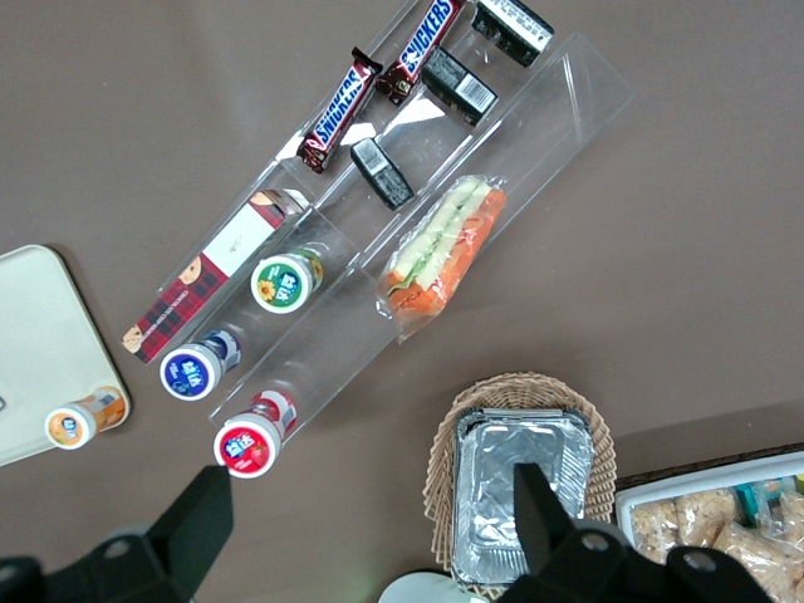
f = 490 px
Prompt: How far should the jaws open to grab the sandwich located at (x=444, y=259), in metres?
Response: The sandwich located at (x=444, y=259): about 0.057 metres.

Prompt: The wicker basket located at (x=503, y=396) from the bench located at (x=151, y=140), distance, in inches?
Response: The distance is about 21.4 inches.

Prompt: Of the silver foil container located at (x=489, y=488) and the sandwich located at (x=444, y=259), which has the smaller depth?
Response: Should be the sandwich.

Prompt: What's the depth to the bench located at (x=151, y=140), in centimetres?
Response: 59.9 centimetres.

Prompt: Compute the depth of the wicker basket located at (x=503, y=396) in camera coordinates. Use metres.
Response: It's 0.608 metres away.

